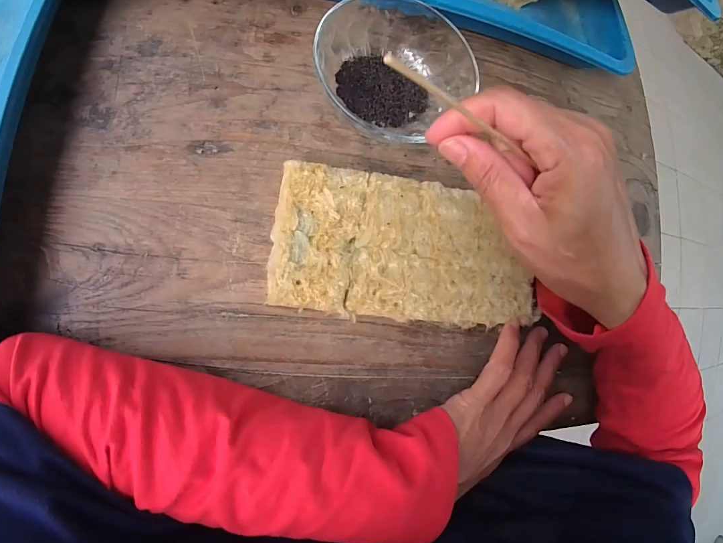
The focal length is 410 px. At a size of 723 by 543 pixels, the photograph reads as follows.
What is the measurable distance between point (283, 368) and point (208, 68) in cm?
18.0

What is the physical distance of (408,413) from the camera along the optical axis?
0.236 m

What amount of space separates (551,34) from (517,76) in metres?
0.048

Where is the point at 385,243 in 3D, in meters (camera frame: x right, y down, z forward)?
(0.013, -0.014, 0.213)

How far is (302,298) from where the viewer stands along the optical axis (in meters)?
0.200

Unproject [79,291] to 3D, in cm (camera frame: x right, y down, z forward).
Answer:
(-15.3, 1.3, 18.6)

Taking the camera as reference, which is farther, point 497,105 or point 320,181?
point 320,181

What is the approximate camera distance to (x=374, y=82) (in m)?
0.228

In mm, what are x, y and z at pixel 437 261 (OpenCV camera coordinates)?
(41, -5, 219)

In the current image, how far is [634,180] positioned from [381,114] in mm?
242

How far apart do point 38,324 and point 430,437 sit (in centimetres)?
22.2

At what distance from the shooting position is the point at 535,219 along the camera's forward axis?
6.27 inches

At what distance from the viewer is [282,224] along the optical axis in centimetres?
19.9

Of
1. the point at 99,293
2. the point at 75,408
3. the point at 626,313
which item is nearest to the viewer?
the point at 75,408

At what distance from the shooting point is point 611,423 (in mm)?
232

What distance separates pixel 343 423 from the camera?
0.192 metres

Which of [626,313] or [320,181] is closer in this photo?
[626,313]

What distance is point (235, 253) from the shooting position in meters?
0.211

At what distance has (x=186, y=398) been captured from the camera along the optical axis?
0.519 ft

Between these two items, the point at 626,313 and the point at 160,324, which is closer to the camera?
the point at 626,313

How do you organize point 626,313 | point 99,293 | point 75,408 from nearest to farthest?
point 75,408, point 626,313, point 99,293

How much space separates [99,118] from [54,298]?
10.9 cm

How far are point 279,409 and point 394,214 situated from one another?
0.113 meters
